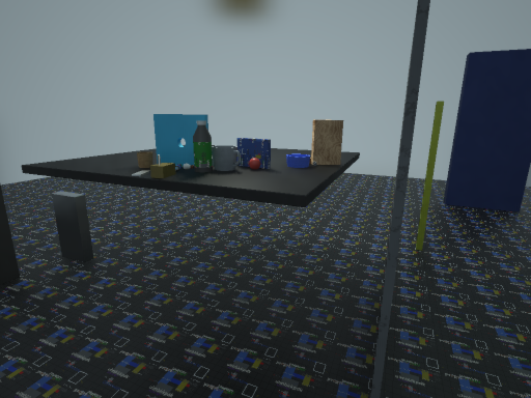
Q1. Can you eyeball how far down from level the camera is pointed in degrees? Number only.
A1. 15

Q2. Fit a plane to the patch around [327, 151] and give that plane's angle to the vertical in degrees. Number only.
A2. 0

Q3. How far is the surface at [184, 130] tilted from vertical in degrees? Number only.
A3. 0

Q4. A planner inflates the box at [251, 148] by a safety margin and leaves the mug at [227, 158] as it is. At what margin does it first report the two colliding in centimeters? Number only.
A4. 4.5

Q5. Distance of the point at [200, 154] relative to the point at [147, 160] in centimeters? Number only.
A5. 21.9

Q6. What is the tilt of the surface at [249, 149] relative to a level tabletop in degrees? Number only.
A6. 90

